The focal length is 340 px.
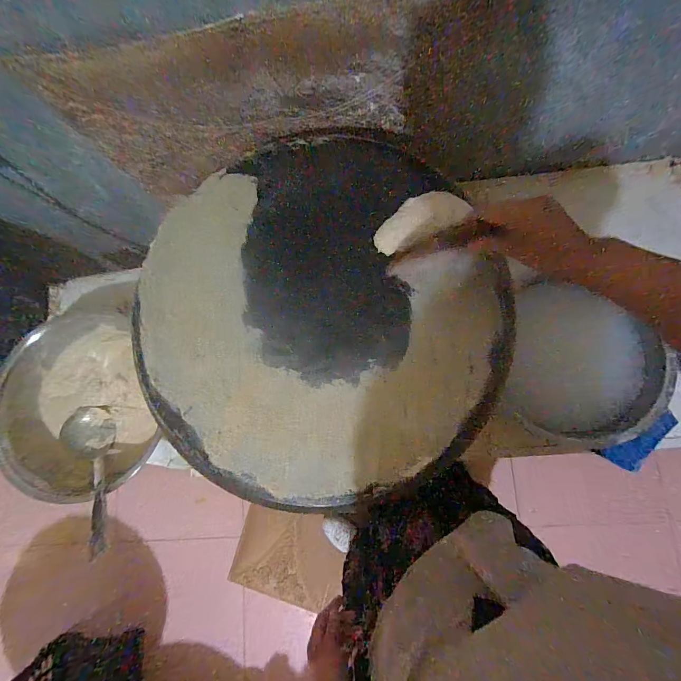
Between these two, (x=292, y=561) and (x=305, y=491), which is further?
(x=292, y=561)

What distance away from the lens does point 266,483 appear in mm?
434

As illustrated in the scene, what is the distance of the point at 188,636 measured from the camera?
1.184m

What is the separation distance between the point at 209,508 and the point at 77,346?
36.04 inches

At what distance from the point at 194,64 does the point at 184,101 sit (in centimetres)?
4.6

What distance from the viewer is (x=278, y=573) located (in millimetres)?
1108

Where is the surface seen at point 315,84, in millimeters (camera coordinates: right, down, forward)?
(-38, -391, 515)

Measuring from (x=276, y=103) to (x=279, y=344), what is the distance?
37.6cm

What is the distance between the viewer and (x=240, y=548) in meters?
1.103

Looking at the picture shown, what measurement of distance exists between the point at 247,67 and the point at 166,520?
1433mm

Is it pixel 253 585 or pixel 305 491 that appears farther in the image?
pixel 253 585

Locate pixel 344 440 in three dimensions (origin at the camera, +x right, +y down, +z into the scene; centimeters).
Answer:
(0.6, 12.8, 43.4)

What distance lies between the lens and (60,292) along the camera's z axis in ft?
2.452

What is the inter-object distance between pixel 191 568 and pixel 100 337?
1019mm

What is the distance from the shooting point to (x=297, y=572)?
1.116 m

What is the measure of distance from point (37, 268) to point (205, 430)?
0.608 m

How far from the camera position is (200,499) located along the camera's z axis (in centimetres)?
134.1

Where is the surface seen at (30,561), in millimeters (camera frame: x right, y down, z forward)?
(-1135, 810, 1237)

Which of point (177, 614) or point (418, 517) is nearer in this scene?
point (418, 517)

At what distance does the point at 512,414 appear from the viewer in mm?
427

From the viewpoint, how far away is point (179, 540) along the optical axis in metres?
1.276
